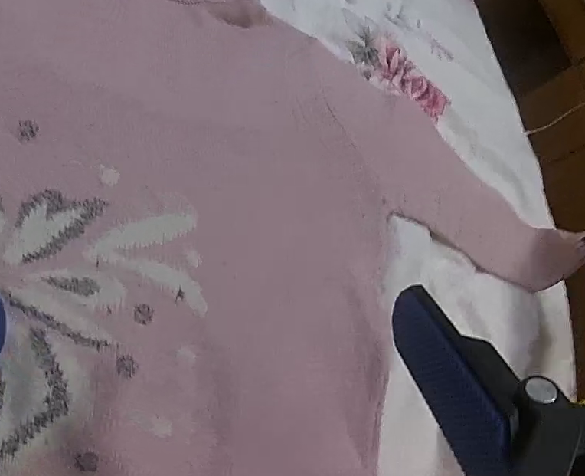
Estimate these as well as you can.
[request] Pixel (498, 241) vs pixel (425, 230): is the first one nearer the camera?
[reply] no
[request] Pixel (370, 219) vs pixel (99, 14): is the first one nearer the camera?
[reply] no
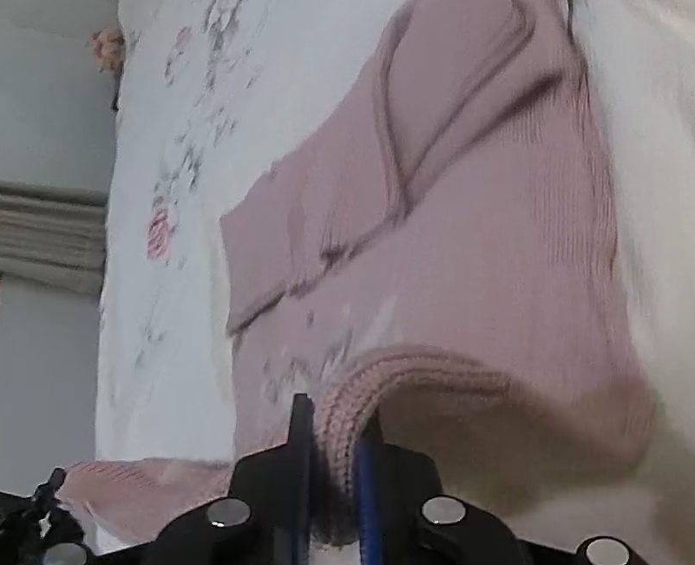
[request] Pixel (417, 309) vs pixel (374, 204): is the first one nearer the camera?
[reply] yes
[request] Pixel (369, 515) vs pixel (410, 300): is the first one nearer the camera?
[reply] yes
